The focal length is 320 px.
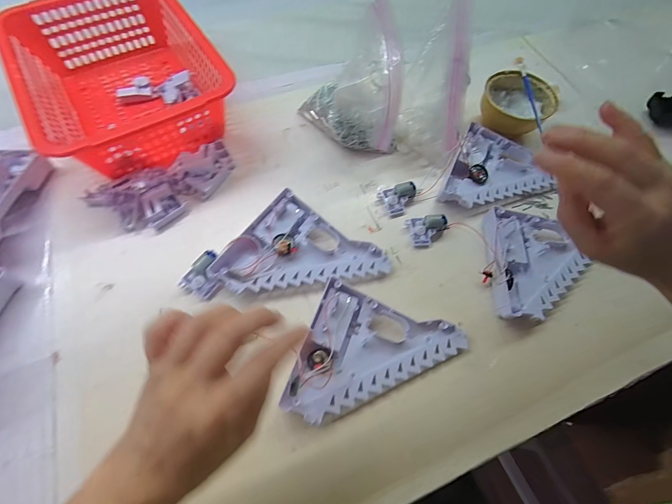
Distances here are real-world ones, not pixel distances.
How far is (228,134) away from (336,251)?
24.5cm

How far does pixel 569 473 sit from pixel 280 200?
685mm

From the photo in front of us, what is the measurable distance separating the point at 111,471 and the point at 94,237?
0.952 ft

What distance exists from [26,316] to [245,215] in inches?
10.04

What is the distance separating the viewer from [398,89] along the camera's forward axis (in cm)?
37.5

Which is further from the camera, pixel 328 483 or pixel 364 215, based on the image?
pixel 364 215

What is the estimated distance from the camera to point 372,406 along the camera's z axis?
1.024ft

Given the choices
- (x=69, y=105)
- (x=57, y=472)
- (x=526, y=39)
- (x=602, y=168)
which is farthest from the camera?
(x=526, y=39)

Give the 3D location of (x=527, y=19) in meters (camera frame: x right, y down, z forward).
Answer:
(0.333, -0.404, 0.550)

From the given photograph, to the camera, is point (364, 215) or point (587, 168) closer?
point (587, 168)

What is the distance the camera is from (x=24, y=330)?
0.333 metres

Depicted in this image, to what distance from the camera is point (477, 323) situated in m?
0.355

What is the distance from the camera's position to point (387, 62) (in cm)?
36.8

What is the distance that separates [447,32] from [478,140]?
5.57 inches

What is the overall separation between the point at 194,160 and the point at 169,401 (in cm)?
32.3

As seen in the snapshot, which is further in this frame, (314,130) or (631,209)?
(314,130)

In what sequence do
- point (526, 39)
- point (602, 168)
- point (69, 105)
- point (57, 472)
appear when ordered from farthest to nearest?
point (526, 39)
point (69, 105)
point (57, 472)
point (602, 168)

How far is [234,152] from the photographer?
44.5 centimetres

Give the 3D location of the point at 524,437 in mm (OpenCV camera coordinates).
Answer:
(180, 177, 303)

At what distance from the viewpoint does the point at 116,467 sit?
184mm

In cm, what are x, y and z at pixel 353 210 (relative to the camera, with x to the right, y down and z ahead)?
(2.3, -5.5, 42.0)

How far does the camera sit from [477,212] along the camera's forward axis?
411mm

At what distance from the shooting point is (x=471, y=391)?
325mm
